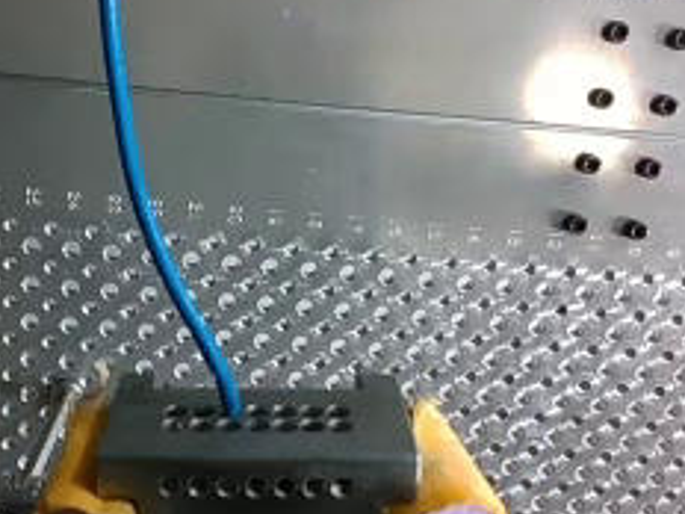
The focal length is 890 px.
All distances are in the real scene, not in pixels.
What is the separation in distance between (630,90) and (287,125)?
16.2 cm

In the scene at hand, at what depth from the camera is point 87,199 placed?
0.43 metres

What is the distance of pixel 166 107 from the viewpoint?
16.57 inches

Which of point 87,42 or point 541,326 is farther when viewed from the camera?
point 541,326

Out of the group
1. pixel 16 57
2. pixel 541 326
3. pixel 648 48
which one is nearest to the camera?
pixel 16 57

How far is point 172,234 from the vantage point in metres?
0.44

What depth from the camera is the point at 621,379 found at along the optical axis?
48.4cm

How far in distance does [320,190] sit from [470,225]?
3.04 inches

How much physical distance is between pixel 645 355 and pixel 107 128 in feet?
0.97

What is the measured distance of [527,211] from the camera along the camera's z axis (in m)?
0.45

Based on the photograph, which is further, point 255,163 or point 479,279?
point 479,279

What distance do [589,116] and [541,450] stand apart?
0.18 m

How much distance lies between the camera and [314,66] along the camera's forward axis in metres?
0.42

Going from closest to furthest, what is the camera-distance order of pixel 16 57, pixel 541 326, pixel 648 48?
1. pixel 16 57
2. pixel 648 48
3. pixel 541 326

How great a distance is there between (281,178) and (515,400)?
172 millimetres

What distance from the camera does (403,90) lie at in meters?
0.43

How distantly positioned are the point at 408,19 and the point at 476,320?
0.15 meters

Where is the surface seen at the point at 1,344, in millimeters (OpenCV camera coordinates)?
(-175, 44, 440)

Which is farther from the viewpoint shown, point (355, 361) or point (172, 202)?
point (355, 361)

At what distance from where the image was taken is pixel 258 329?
454mm

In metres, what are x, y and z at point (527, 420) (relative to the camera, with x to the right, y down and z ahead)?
(0.098, 0.088, 0.484)

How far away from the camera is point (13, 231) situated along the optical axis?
1.400ft

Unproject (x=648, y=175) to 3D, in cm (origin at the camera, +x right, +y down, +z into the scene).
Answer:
(14.6, -3.8, 45.2)
